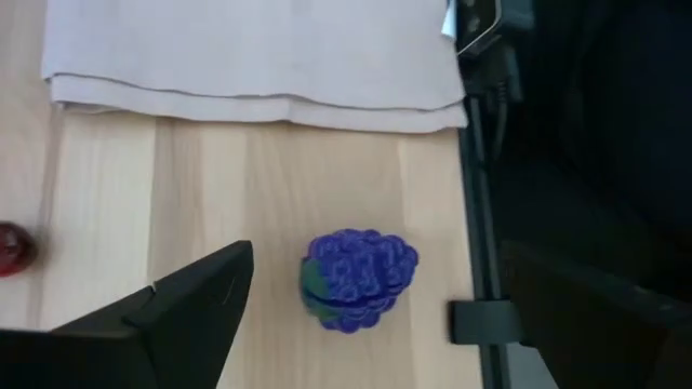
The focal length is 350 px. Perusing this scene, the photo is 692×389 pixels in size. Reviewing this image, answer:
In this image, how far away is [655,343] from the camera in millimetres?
60

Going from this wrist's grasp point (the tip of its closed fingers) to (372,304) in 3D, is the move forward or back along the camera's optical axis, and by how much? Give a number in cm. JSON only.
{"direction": "forward", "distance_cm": 4.5}

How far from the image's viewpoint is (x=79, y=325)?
0.194 feet

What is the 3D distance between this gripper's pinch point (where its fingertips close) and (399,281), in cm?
6.1

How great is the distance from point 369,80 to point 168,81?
4.42 inches

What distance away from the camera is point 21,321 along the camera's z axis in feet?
0.493

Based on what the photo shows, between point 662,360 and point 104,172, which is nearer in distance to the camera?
point 662,360

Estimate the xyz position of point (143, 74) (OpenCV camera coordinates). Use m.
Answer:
(-0.105, -0.063, 0.178)

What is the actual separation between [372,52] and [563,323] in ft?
0.610

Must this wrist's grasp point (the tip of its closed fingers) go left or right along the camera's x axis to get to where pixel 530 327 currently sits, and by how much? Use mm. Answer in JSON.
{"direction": "right", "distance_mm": 39}

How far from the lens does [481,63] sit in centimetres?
22.6

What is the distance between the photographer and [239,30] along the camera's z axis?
0.198 meters

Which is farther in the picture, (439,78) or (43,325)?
(439,78)

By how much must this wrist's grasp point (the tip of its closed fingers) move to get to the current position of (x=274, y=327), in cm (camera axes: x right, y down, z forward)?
(-4.8, 4.8, 6.9)

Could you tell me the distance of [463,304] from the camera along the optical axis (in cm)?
20.7

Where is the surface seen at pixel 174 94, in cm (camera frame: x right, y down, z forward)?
(-9.1, -5.4, 18.2)

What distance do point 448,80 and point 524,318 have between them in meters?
0.173

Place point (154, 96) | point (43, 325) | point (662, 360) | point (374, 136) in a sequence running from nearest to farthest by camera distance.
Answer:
point (662, 360) → point (43, 325) → point (154, 96) → point (374, 136)

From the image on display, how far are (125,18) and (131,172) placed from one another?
8.1cm

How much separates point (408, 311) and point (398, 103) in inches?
4.92

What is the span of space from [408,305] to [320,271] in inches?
2.81

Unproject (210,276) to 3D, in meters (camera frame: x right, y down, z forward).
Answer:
(-0.032, 0.018, 0.081)

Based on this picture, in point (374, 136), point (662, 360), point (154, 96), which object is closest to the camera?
point (662, 360)

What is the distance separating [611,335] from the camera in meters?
0.069

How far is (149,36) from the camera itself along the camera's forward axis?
18.3 cm

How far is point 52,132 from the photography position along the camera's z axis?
0.166m

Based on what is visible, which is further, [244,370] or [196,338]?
[244,370]
